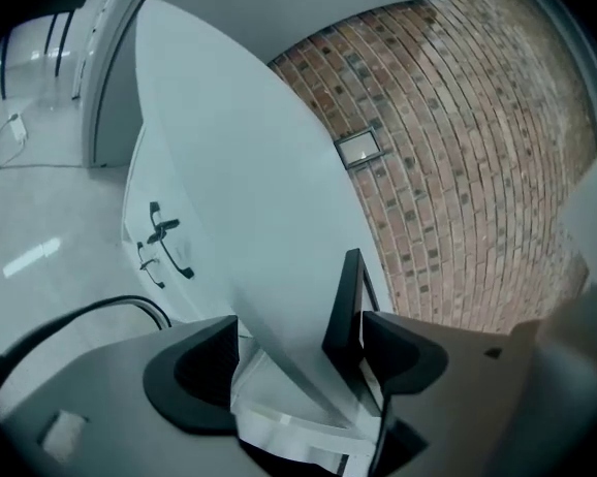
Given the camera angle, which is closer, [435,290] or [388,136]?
[388,136]

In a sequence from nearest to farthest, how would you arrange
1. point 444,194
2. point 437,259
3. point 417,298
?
point 444,194 → point 437,259 → point 417,298

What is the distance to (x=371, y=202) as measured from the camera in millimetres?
570

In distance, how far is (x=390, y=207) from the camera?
1.794ft

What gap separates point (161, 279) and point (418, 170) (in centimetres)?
82.0

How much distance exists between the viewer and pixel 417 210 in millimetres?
510

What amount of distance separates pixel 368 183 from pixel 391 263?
0.366m

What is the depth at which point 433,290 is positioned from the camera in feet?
1.938

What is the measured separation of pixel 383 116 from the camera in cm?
43.0

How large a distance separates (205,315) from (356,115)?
72.8 cm

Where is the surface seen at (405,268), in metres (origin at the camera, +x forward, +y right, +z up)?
(0.611, 0.478, -0.137)

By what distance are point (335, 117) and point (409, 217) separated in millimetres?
480

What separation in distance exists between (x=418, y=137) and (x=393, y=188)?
213mm

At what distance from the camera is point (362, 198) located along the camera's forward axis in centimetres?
57.8

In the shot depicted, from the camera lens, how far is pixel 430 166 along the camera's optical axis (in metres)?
0.435

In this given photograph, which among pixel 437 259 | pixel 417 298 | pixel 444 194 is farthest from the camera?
pixel 417 298

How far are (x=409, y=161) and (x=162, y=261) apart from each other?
0.750 meters

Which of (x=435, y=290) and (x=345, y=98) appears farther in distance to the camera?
(x=435, y=290)

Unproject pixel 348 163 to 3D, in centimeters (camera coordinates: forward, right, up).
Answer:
(50.9, 17.7, 26.7)

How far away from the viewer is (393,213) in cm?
55.2

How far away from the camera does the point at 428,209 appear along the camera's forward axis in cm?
49.2

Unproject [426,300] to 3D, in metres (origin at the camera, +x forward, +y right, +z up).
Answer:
(0.621, 0.640, -0.315)
